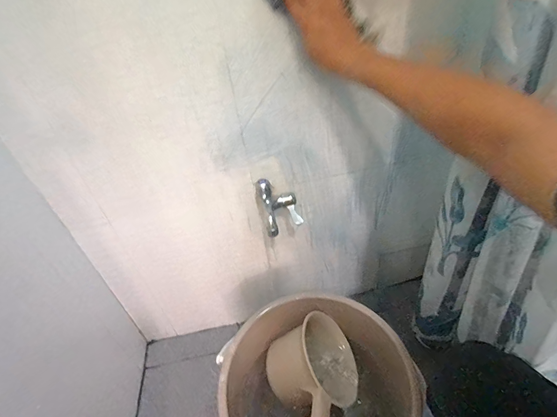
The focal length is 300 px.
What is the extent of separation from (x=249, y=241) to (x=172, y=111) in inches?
12.56

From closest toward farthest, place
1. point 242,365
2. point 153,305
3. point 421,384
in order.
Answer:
point 421,384 → point 242,365 → point 153,305

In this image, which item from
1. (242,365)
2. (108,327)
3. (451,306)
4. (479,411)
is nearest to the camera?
(479,411)

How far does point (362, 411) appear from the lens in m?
0.49

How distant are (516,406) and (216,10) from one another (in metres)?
0.65

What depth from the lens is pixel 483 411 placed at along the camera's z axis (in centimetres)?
38.1

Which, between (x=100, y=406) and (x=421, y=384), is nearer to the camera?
(x=421, y=384)

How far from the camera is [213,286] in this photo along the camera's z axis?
755 millimetres

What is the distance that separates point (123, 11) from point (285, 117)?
279 mm

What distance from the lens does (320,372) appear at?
1.822ft

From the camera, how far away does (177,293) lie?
29.47 inches

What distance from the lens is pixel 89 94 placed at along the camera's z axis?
46.6cm

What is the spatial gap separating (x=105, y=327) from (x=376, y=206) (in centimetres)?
67.3

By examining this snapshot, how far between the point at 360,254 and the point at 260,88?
50.1 cm

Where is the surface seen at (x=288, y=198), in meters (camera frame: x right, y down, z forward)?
(0.019, -0.019, 0.574)

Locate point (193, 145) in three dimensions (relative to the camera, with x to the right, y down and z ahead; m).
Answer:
(-0.152, -0.114, 0.537)

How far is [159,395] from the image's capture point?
0.71m

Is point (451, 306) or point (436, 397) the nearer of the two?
point (436, 397)

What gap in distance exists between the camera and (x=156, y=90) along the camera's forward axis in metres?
0.48

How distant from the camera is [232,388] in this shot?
463 millimetres

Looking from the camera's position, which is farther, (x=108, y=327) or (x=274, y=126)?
(x=108, y=327)

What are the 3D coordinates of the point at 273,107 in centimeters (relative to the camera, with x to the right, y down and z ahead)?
(-0.9, -17.5, 51.9)

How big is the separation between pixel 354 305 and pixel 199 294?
1.338ft
